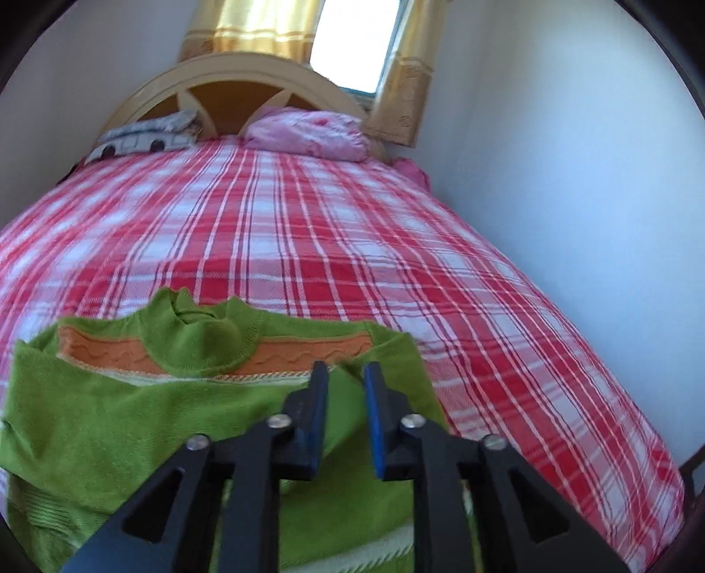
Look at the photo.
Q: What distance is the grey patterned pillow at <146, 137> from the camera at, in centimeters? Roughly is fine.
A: 81 centimeters
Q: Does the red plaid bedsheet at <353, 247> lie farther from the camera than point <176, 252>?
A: yes
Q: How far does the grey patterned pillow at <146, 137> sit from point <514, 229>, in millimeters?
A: 2017 millimeters
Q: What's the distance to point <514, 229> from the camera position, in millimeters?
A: 1324 millimeters
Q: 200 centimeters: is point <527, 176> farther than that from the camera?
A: no
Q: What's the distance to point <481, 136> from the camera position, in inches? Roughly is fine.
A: 57 inches
